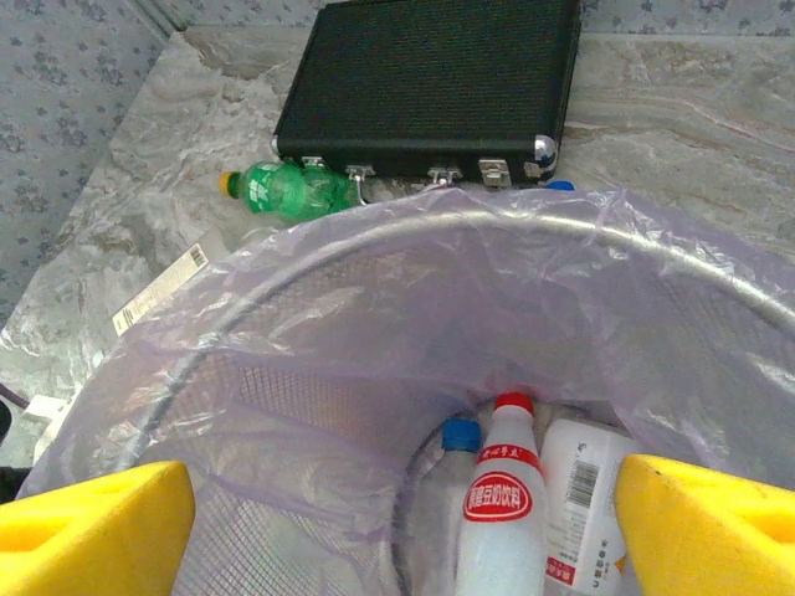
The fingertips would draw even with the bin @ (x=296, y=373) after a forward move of one hundred six millimetres.
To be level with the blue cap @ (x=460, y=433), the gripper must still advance two hundred thirty-one millimetres.
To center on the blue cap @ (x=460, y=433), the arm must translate right.
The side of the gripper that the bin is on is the left.
